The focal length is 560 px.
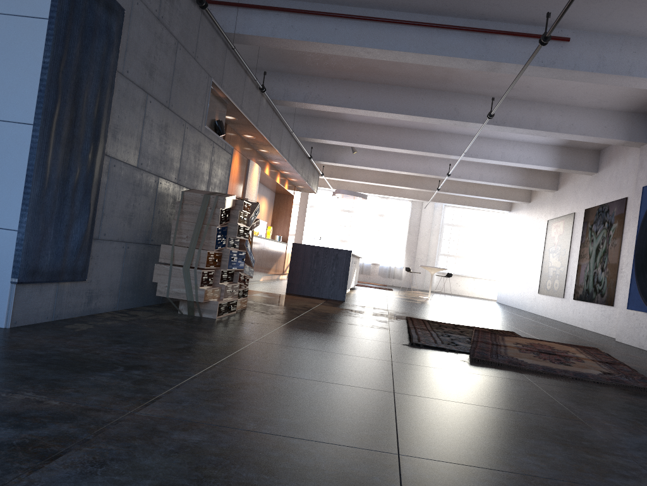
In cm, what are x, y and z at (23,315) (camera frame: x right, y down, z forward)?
(-221, 41, 381)

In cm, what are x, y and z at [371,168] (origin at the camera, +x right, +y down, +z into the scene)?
(70, -246, 1594)

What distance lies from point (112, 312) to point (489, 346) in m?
3.83

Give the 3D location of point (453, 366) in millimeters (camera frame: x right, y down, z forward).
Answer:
(873, 910, 4575)

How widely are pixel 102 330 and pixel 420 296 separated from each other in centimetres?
1361

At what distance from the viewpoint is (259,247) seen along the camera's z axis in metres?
12.7

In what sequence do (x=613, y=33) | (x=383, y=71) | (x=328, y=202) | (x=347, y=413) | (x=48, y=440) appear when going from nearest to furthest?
(x=48, y=440)
(x=347, y=413)
(x=613, y=33)
(x=383, y=71)
(x=328, y=202)

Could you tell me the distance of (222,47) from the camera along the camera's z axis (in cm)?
702

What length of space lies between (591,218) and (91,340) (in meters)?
11.5

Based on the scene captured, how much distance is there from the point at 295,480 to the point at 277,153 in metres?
9.95

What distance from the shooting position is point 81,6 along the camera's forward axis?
393 centimetres

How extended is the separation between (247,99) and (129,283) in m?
4.09

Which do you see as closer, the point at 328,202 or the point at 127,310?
the point at 127,310

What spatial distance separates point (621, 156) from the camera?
37.2ft

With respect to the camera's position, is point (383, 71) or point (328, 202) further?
point (328, 202)

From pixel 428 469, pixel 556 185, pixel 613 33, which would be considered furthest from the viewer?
pixel 556 185

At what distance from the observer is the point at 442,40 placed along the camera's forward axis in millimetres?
7067

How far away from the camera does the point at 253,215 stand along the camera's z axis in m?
6.55

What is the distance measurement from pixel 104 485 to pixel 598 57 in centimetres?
725

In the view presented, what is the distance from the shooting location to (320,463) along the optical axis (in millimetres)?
2003

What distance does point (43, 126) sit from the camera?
3693mm

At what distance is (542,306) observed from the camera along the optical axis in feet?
50.5

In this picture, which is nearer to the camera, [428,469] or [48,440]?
[48,440]
